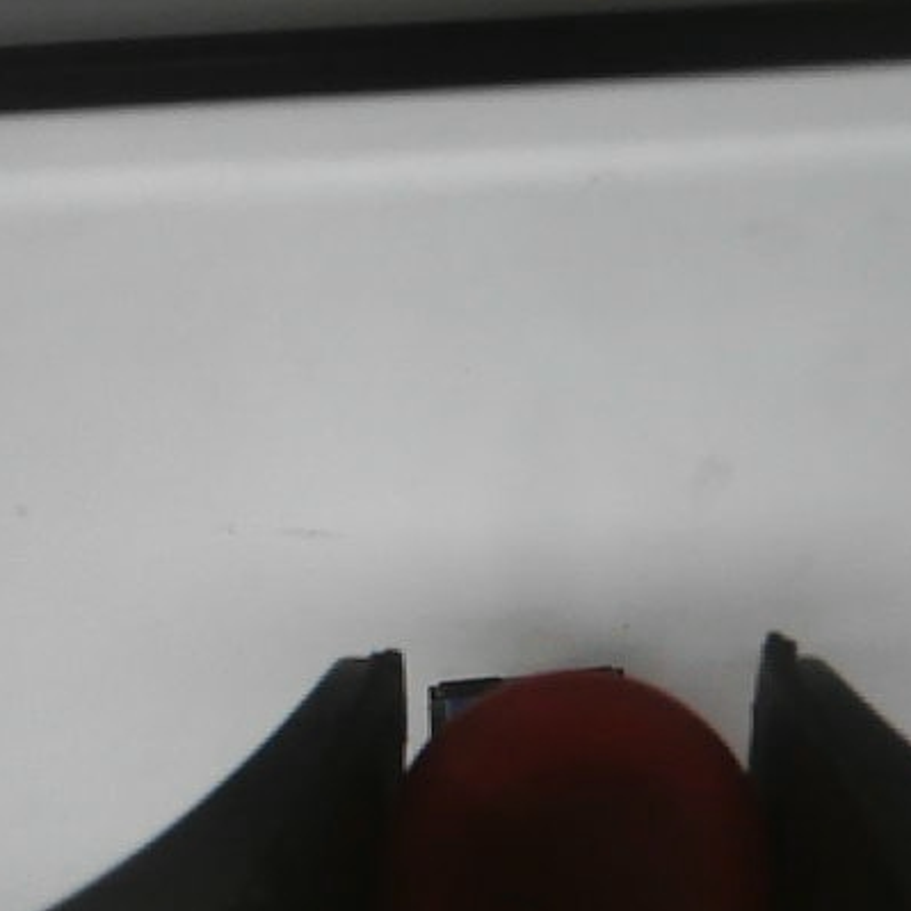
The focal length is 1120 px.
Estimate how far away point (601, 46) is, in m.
0.246
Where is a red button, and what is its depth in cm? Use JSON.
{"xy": [578, 848], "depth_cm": 10.1}
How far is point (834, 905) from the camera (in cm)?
9.2
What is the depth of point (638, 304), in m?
0.235
